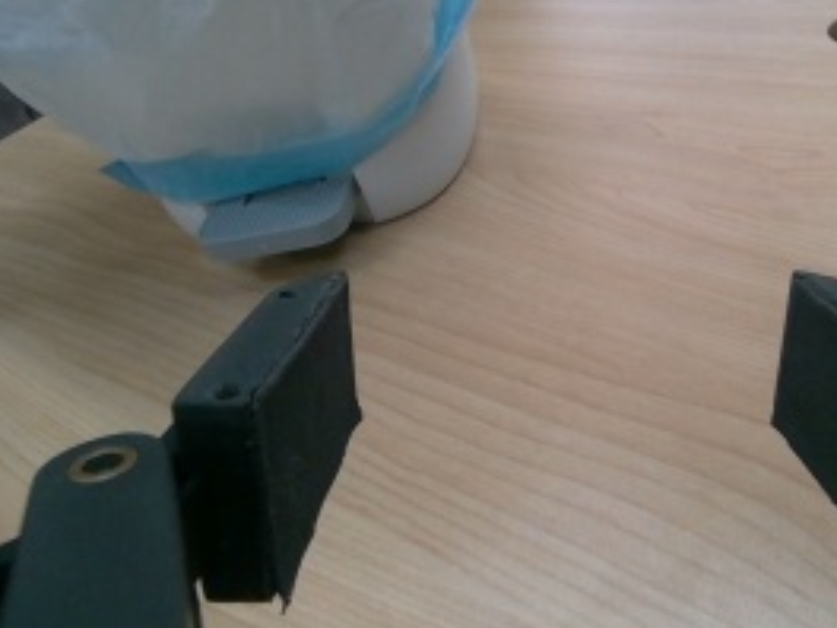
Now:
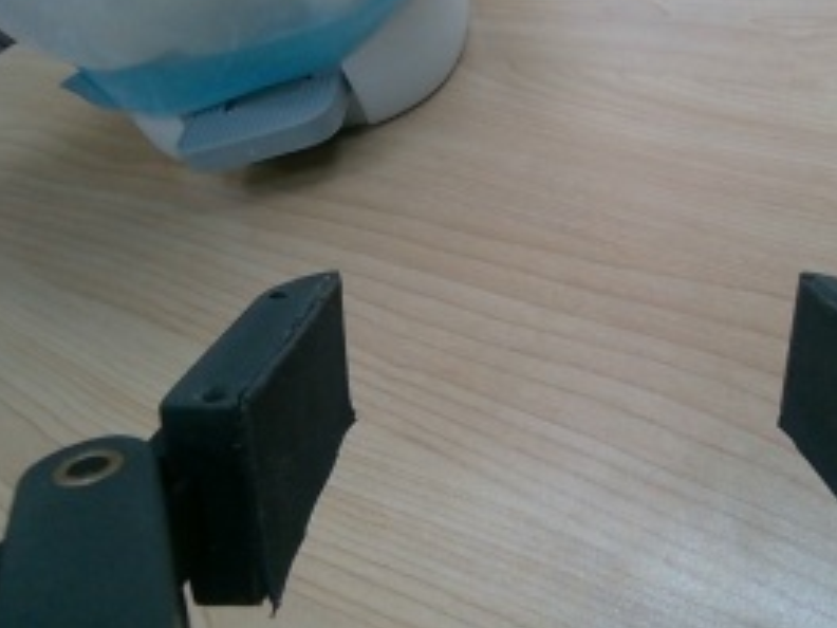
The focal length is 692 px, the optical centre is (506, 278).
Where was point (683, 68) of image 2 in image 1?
[675, 190]
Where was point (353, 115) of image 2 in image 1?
[360, 215]
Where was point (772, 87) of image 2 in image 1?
[754, 215]
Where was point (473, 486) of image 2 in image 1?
[473, 592]
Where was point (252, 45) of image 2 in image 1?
[281, 155]
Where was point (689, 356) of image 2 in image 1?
[674, 475]
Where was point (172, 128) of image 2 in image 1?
[196, 215]
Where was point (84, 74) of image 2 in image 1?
[121, 163]
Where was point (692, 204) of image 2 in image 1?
[680, 325]
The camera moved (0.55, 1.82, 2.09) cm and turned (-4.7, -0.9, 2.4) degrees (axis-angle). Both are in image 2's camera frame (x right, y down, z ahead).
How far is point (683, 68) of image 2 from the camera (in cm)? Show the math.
In image 1: (675, 190)
Lens distortion: small
Corrected for the turn = (675, 190) rotated by (4.7, 0.9, -2.4) degrees = (684, 124)
Disparity in y = 124 - 68 = 56 px
Pixels from centre = 124 - 278 = -154 px
Depth = (focal length * move down - pixels from centre * move ahead) / disparity = (692 * 1.82 - (-154) * 2.09) / 56 = (1259.44 - (-321.86)) / 56 = 1581.3 / 56 = 28.2 cm
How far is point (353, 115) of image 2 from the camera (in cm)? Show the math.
In image 1: (360, 215)
Lens distortion: small
Corrected for the turn = (360, 215) rotated by (4.7, 0.9, -2.4) degrees = (366, 164)
Disparity in y = 164 - 115 = 49 px
Pixels from centre = 164 - 278 = -114 px
Depth = (focal length * move down - pixels from centre * move ahead) / disparity = (692 * 1.82 - (-114) * 2.09) / 49 = (1259.44 - (-238.26)) / 49 = 1497.7 / 49 = 30.6 cm
